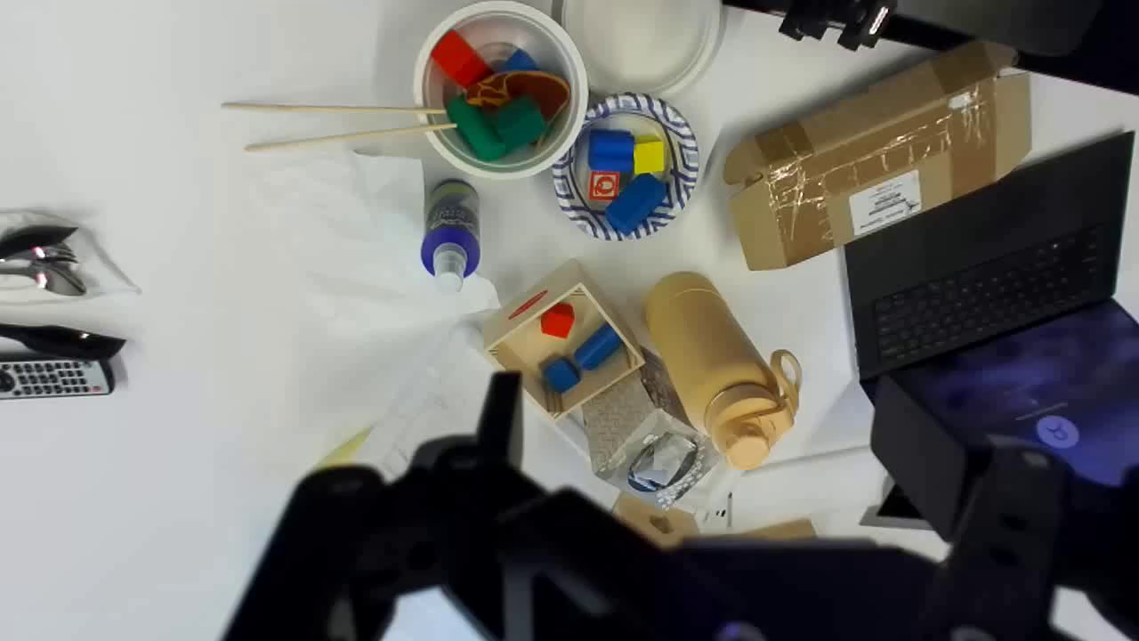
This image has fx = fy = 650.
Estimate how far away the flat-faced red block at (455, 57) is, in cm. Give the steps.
True size: about 4.6 cm
Opposite edges: (439, 41), (478, 80)
Size in pixels = sqrt((478 - 439)^2 + (80 - 41)^2) = 55 px
Distance = focal length * true size / size in pixels = 650 * 4.6 / 55 = 54.4 cm
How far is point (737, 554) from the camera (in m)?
0.096
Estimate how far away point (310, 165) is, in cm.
64.8
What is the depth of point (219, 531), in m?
0.871
